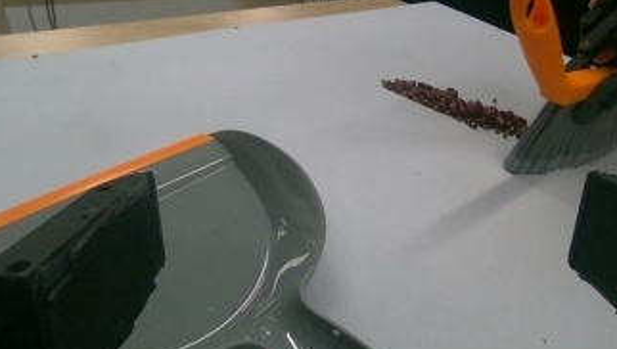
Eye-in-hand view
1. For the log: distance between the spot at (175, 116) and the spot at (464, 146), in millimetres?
229 millimetres.
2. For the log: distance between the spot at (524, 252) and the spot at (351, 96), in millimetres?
198 millimetres.
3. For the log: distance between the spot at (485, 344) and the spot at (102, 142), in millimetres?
254 millimetres.
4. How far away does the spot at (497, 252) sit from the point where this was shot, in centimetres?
24.6 centimetres.
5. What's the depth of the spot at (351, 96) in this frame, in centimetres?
37.9 centimetres.
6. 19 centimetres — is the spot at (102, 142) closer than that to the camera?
Nope.
